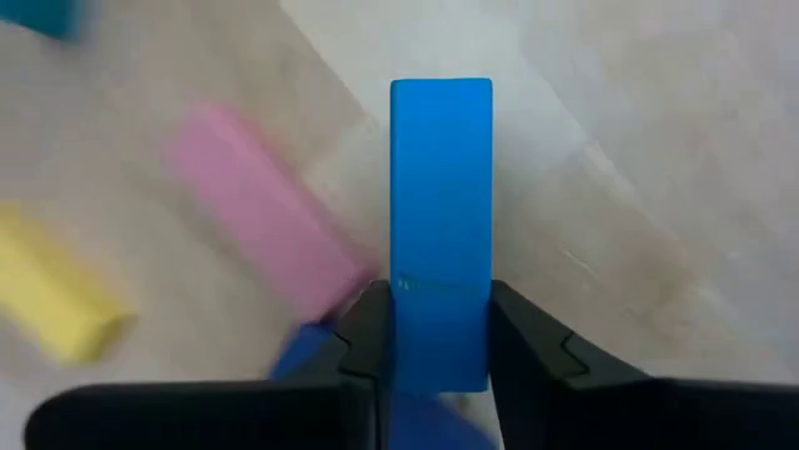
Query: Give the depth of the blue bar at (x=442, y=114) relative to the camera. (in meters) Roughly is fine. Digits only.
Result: 0.09
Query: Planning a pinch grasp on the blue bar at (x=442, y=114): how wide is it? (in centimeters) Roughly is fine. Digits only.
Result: 2
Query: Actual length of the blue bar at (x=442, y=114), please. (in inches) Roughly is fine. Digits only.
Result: 3
